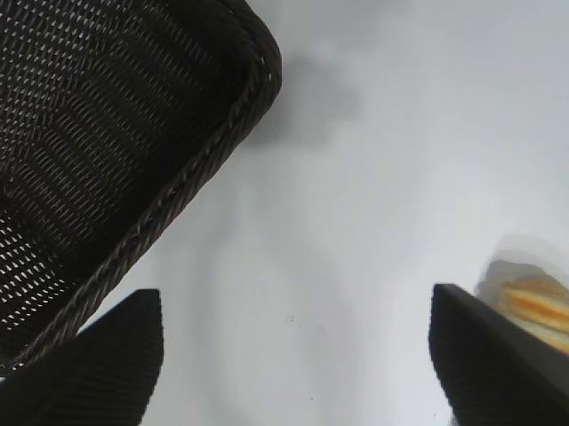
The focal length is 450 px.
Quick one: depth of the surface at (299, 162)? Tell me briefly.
Maybe 12.9 inches.
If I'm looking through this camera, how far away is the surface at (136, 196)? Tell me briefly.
12.6 inches.
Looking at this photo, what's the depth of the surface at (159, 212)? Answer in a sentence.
The surface at (159, 212) sits about 9.5 inches away.
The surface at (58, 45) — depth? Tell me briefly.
Maybe 12.3 inches.
